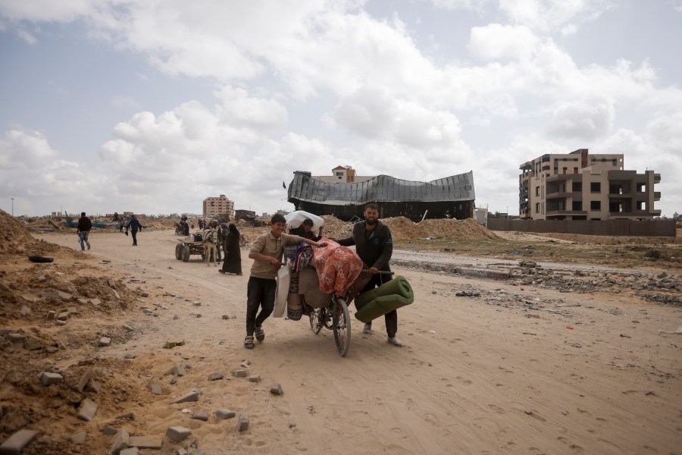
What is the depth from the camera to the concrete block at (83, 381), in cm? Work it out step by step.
Edges: (92, 368), (76, 390)
Actual size across the view ≈ 25.4 cm
Size in the image = √((92 − 76)² + (390 − 368)²) = 27 px
Focal length ≈ 380 px
Distance = focal length × actual size / size in the image = 380 × 25.4 / 27 = 357.5 cm
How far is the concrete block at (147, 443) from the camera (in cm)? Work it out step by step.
Edges: (129, 442), (162, 442)
Actual size across the view ≈ 27.0 cm
Size in the image = 162 − 129 = 33 px
Distance = focal length × actual size / size in the image = 380 × 27.0 / 33 = 310.9 cm
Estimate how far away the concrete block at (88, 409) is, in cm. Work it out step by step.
Edges: (92, 400), (83, 420)
Actual size across the view ≈ 19.0 cm
Size in the image = √((92 − 83)² + (420 − 400)²) = 22 px
Distance = focal length × actual size / size in the image = 380 × 19.0 / 22 = 328.2 cm
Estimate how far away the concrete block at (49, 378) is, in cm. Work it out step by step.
Edges: (37, 377), (63, 379)
Actual size across the view ≈ 22.8 cm
Size in the image = √((63 − 37)² + (379 − 377)²) = 26 px
Distance = focal length × actual size / size in the image = 380 × 22.8 / 26 = 333.2 cm
